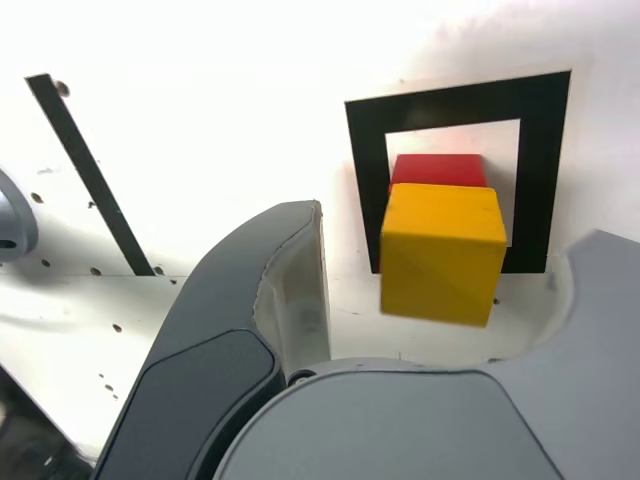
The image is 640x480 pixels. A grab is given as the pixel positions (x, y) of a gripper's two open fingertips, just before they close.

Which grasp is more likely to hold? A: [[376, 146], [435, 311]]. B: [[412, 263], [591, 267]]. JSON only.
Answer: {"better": "A", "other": "finger_hits_object"}

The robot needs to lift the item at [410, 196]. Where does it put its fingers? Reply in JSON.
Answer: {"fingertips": [[362, 231], [518, 242]]}

